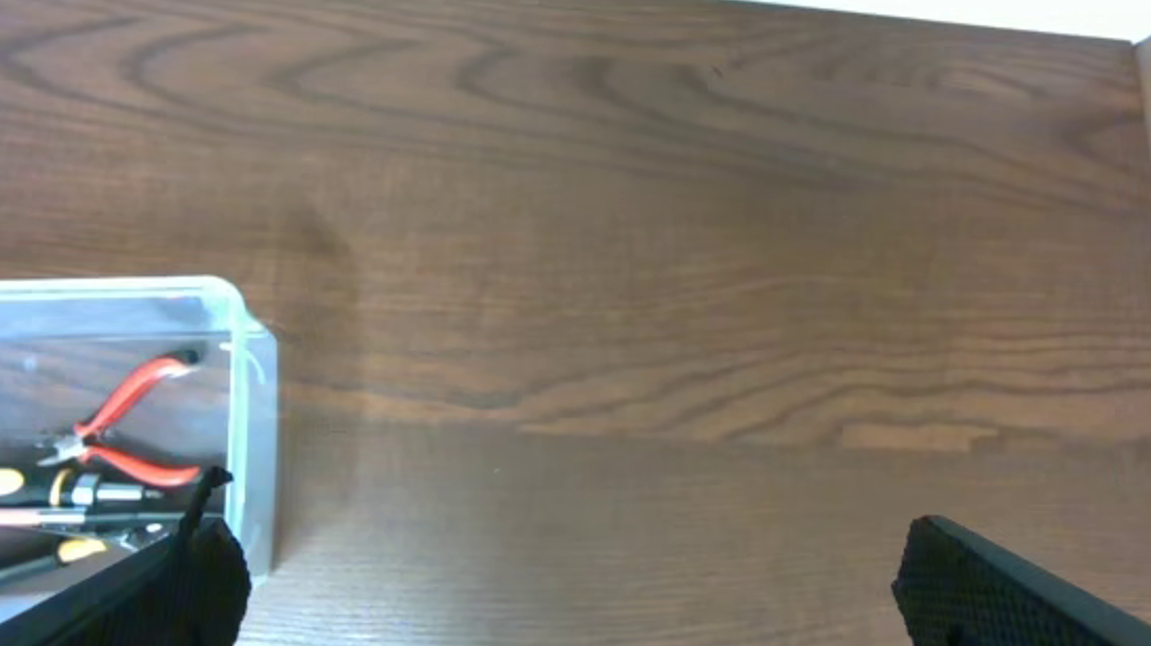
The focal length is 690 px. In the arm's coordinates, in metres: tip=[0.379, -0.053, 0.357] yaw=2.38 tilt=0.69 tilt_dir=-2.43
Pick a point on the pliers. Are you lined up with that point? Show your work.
Pliers: pixel (77, 444)
Spot straight below the gripper: (521, 517)
Error right in the image ≈ -0.277 m
Error up in the image ≈ 0.041 m
Image right, in the arm's axes = (cos(yaw), sin(yaw)) = (cos(2.38), sin(2.38)) = (-0.724, 0.690)
Image up, in the arm's axes = (-sin(yaw), cos(yaw)) = (-0.690, -0.724)
Move = error right · image right + error up · image up = -0.277 · (-0.724, 0.690) + 0.041 · (-0.690, -0.724) = (0.172, -0.221) m
New position = tip + move = (0.379, -0.053) + (0.172, -0.221) = (0.551, -0.274) m
Distance to move = √(0.172² + (-0.221)²) = 0.280 m
Lined up (within 0.02 m)? 0.280 ≥ 0.02, so no
